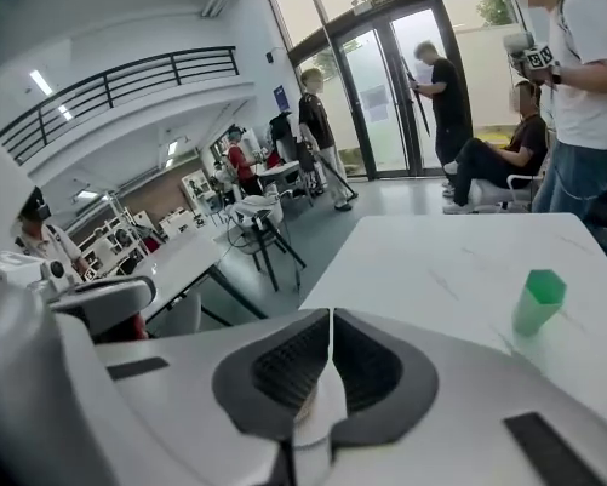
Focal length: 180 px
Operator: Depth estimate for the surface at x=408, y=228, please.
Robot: Roughly 0.48 m from the viewpoint.
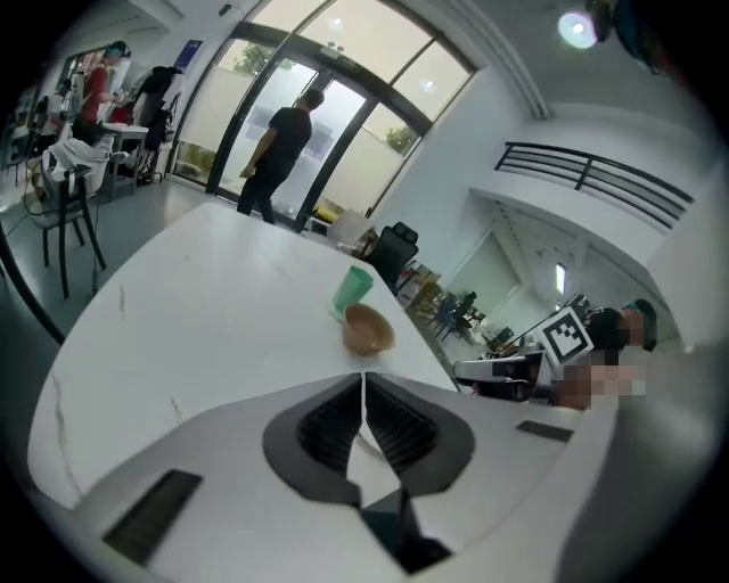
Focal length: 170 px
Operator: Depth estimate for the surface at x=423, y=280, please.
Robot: Roughly 2.67 m from the viewpoint.
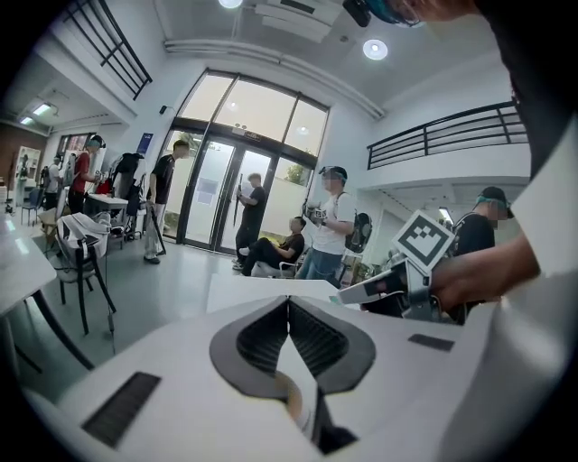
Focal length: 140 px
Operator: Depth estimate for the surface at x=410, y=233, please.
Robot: Roughly 0.15 m from the viewpoint.
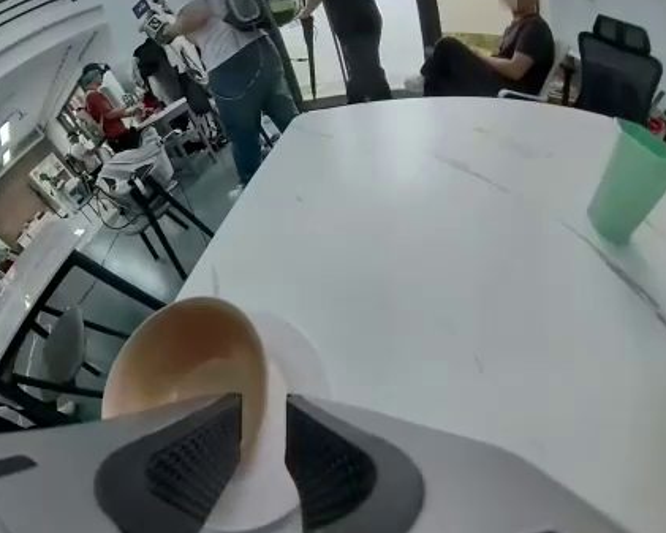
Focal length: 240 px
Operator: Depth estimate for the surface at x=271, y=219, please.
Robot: Roughly 0.27 m from the viewpoint.
